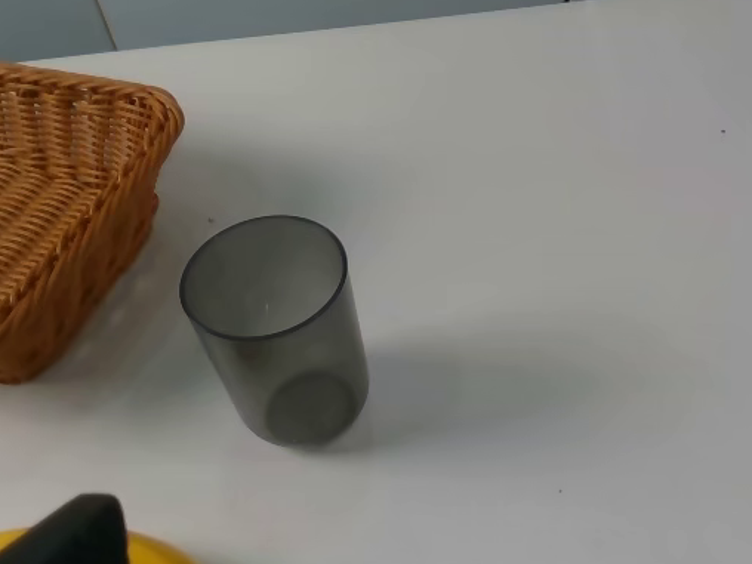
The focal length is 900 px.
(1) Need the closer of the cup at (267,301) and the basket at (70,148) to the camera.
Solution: I'd say the cup.
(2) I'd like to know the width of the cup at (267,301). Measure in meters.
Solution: About 0.063 meters, judging by the image.
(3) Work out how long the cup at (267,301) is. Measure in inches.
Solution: 4.0 inches end to end.
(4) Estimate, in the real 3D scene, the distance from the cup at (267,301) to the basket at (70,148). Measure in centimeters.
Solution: Looks like 19.6 centimeters.
